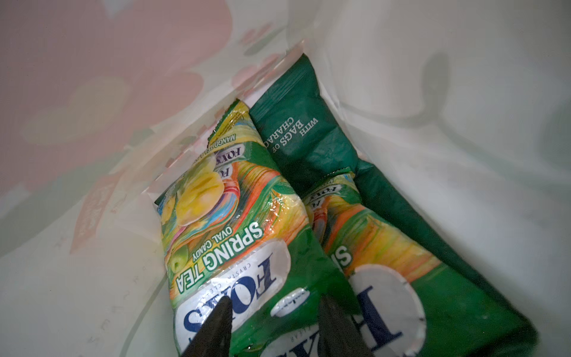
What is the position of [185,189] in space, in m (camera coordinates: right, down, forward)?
(-0.076, -0.002, 0.170)

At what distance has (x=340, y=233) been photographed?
0.123 meters

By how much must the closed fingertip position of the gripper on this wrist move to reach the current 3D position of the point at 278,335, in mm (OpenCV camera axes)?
(3, 18, 8)

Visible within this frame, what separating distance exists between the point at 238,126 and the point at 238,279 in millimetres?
108

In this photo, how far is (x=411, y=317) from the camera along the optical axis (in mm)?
87

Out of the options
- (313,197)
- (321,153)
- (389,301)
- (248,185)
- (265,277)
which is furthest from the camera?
(321,153)

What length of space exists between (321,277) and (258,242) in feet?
0.141

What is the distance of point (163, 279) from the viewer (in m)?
0.166

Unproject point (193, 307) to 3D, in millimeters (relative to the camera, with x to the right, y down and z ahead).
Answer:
(-52, 68, 127)

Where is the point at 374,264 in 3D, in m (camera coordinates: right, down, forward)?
(0.052, 0.036, 0.105)

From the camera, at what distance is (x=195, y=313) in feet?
0.412

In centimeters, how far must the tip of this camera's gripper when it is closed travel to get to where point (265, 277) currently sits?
2.0

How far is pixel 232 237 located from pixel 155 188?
4.30 inches

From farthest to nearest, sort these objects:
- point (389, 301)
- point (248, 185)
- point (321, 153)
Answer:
point (321, 153), point (248, 185), point (389, 301)

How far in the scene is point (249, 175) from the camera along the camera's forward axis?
14.1cm

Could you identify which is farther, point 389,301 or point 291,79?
point 291,79

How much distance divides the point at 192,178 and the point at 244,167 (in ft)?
0.180

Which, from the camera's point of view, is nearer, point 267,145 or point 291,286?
point 291,286

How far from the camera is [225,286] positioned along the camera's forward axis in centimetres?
12.2

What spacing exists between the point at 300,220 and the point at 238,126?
9.1cm

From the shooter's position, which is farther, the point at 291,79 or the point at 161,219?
the point at 161,219

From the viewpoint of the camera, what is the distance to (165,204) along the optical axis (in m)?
0.186

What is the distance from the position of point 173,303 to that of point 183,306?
1.3 cm

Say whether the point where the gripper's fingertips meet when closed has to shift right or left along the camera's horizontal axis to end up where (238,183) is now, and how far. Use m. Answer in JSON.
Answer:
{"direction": "left", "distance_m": 0.025}

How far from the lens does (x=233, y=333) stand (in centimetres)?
10.8

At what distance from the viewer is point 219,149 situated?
16.3 cm
